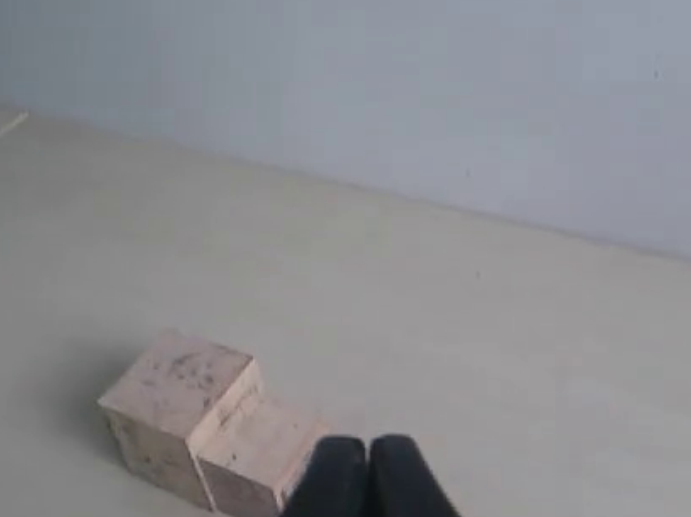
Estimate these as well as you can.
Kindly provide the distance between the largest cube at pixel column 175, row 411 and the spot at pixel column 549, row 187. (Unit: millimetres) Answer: around 372 millimetres
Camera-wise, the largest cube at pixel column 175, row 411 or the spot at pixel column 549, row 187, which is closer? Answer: the largest cube at pixel column 175, row 411
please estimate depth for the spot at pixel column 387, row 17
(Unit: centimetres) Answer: around 68.7 centimetres
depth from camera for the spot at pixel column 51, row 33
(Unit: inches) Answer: around 36.0 inches
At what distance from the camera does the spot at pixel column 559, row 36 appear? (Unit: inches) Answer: around 24.5 inches
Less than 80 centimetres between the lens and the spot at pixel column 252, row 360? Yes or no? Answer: yes
